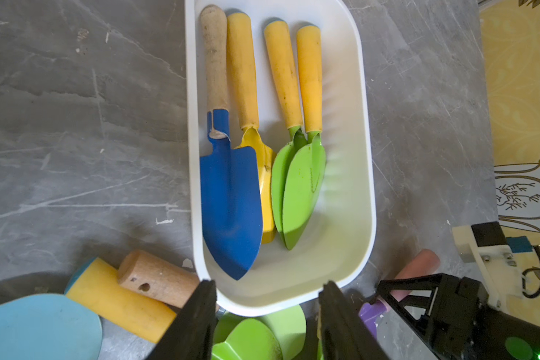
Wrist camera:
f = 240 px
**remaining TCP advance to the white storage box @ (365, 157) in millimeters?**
137 mm

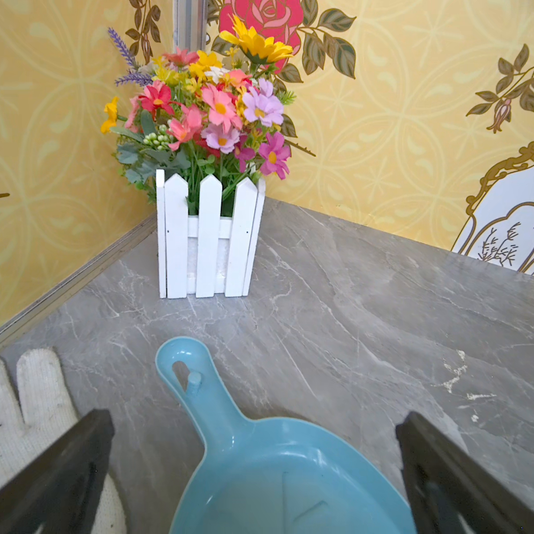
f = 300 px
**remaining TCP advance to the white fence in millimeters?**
182 mm

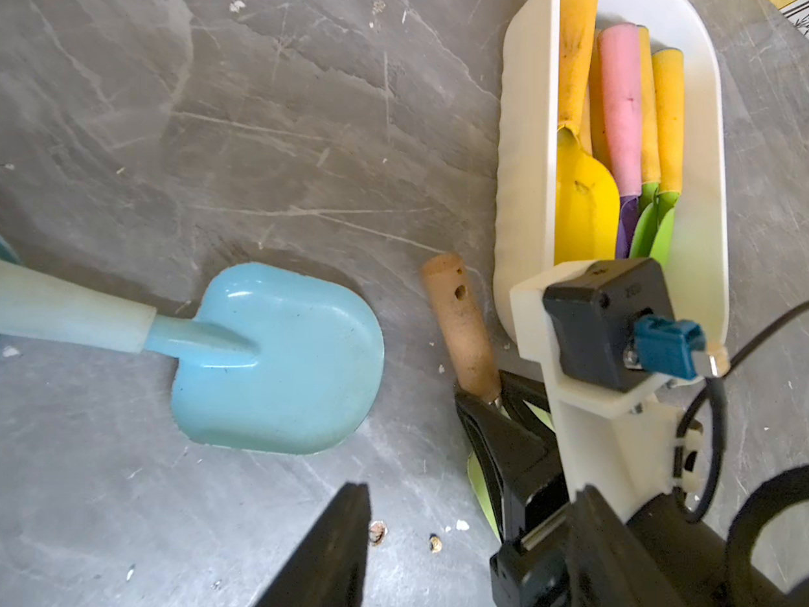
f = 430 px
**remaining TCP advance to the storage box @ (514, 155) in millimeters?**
190 mm

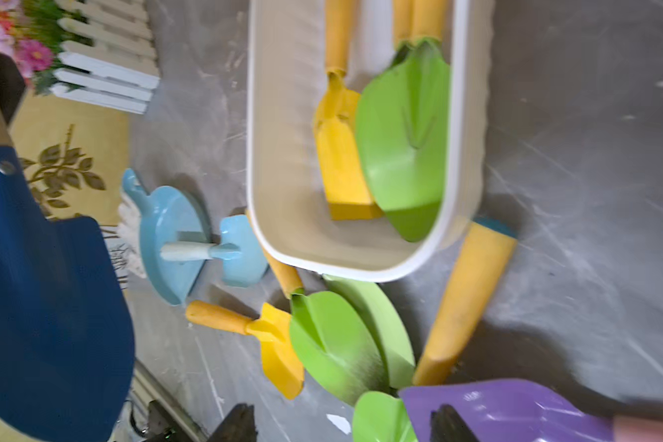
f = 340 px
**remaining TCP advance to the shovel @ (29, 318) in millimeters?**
43 mm

